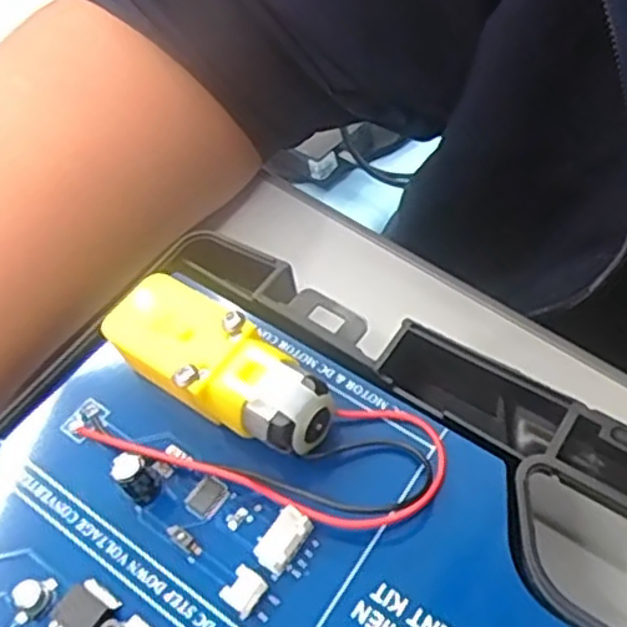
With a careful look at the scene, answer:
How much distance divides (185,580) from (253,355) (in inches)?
2.09

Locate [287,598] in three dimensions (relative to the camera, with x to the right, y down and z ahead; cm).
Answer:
(-0.4, 6.4, 18.4)

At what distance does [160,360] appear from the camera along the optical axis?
201 mm

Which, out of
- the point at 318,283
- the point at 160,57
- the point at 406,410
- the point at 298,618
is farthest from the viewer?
the point at 318,283

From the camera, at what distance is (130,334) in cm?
20.7

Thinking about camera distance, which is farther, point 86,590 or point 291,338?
point 291,338

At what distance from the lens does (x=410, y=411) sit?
202 millimetres

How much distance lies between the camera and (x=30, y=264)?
0.226 meters

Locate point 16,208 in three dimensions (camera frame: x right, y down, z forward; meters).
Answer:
(-0.082, -0.031, 0.225)

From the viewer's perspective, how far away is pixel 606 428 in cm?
18.6

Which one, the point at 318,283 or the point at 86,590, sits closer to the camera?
the point at 86,590

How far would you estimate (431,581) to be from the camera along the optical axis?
0.179m

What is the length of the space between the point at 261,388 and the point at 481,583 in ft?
0.226

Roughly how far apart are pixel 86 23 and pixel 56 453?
5.38 inches

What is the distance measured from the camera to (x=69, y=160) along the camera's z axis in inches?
9.14

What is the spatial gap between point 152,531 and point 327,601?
46 millimetres

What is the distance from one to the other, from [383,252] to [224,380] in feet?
0.344

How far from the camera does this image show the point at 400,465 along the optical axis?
7.70 inches

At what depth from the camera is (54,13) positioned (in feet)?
0.831

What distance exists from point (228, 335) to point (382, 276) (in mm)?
89

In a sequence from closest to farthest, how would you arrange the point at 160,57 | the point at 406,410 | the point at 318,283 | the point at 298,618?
1. the point at 298,618
2. the point at 406,410
3. the point at 160,57
4. the point at 318,283

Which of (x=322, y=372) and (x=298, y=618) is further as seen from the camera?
(x=322, y=372)

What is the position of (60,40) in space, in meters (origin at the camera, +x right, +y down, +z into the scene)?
(-0.079, -0.088, 0.245)
